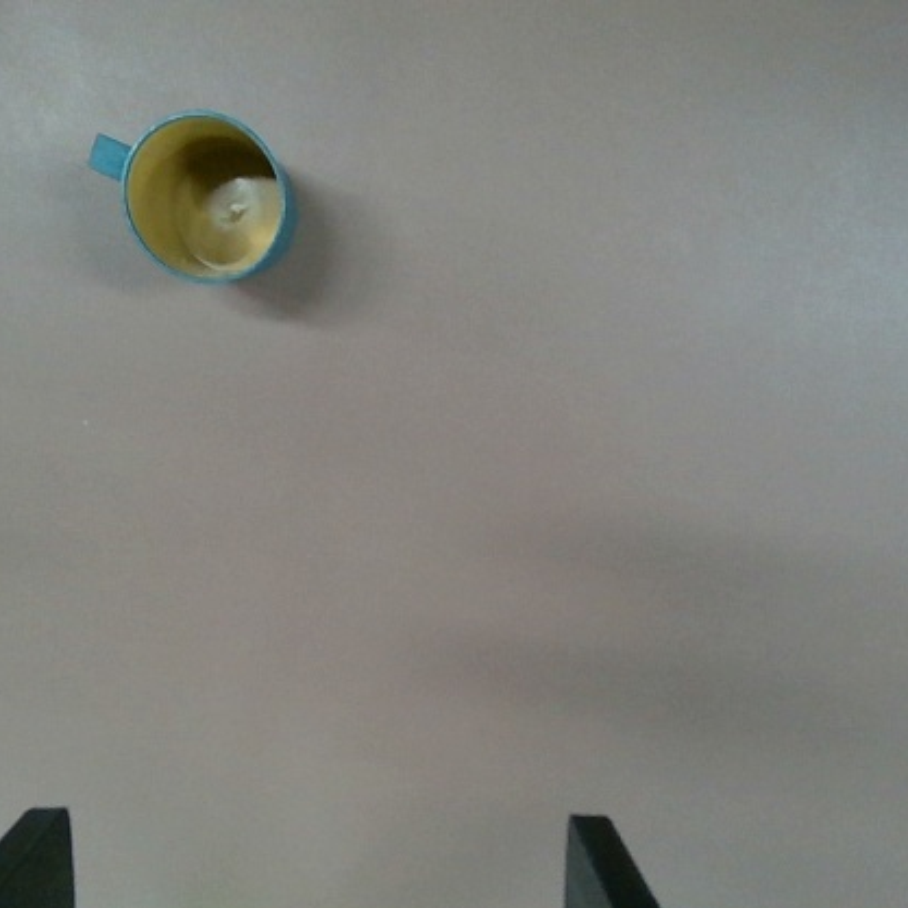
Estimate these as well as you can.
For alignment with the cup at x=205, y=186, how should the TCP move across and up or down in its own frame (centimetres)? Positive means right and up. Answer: [-9.2, 22.3]
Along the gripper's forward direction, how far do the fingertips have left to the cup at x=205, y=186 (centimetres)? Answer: 36.9
